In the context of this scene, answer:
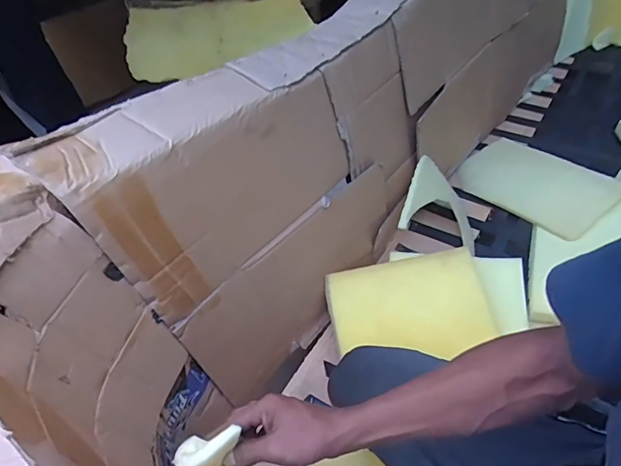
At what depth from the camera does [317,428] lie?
0.437m

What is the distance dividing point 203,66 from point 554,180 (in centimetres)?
122.9

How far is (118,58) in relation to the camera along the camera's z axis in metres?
1.572

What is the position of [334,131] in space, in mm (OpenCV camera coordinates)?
(39, -161, 717)

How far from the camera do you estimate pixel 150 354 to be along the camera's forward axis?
1.954ft

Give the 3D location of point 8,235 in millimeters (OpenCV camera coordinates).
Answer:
(-287, 3, 434)

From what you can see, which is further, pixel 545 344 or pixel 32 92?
pixel 32 92

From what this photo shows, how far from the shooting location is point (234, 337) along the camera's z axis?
751mm

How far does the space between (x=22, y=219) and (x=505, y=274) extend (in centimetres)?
77.7

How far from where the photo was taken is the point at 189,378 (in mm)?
672

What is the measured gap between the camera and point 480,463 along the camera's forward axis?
1.703ft

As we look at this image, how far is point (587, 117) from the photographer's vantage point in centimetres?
127.2

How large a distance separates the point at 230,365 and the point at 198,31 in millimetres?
1195

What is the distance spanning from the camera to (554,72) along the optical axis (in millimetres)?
1367

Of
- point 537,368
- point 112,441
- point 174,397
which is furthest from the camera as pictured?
point 174,397

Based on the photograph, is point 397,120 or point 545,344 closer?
point 545,344

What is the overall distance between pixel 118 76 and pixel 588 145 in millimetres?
1499

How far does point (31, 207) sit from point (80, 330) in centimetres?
14.2

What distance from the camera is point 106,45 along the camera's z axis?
1.529 meters

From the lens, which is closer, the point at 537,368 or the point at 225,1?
the point at 537,368

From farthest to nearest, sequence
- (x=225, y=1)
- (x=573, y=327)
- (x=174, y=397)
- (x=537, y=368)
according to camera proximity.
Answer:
(x=225, y=1) > (x=174, y=397) > (x=537, y=368) > (x=573, y=327)

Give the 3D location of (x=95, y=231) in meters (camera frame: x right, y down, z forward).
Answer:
(-0.236, -0.001, 0.500)

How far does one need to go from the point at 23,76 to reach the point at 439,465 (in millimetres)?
1250
